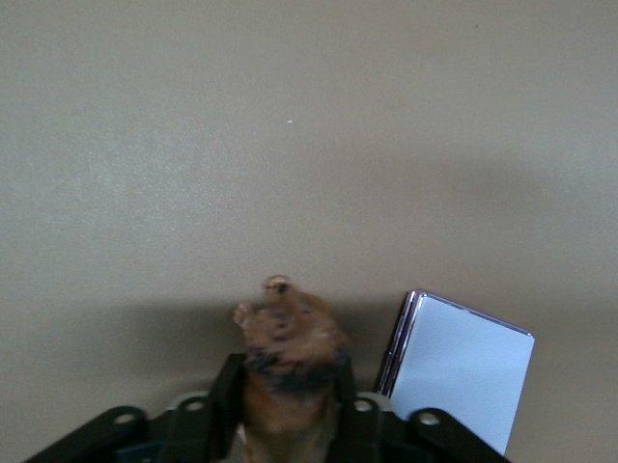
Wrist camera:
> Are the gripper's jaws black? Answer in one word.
Yes
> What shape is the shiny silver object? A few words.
A flat rectangle
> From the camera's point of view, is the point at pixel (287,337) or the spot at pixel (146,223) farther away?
The farther one is the spot at pixel (146,223).
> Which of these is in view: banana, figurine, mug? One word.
Figurine
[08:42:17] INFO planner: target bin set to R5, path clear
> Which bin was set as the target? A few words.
Bin R5
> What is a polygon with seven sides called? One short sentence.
A polygon with seven sides is called a heptagon.
